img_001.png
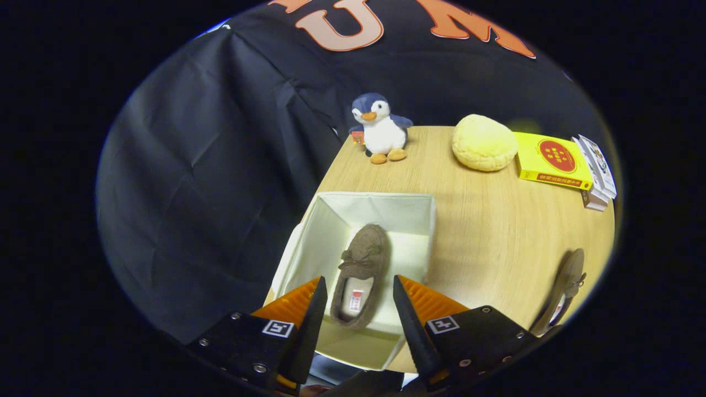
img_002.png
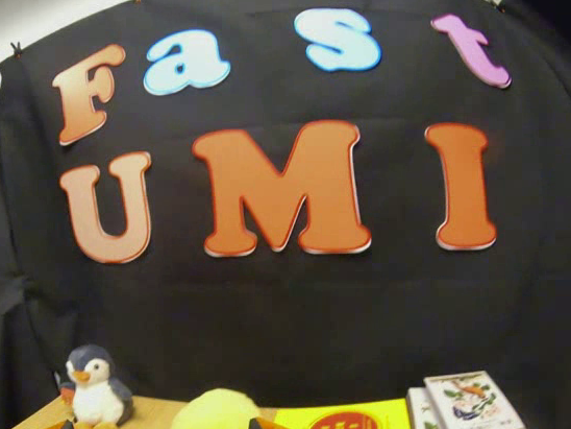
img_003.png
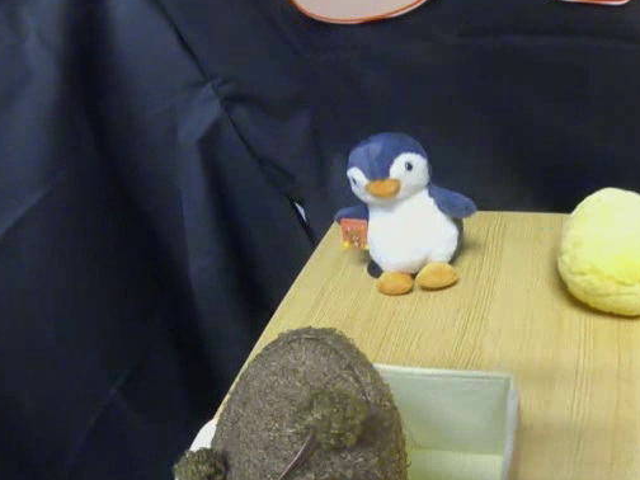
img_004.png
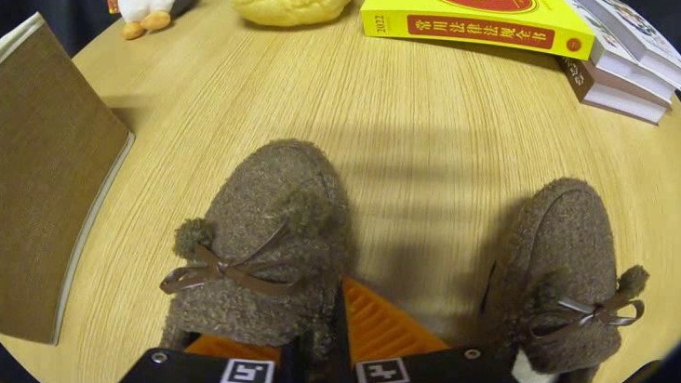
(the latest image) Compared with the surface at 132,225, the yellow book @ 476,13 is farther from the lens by 36 mm.
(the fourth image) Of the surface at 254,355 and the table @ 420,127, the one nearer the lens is the surface at 254,355.
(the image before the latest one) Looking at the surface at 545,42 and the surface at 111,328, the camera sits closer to the surface at 545,42.
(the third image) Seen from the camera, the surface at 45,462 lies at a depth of 509 mm.
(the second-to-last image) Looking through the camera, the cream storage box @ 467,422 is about 256 mm away.
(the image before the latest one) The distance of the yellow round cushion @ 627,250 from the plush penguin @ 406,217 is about 256 mm.
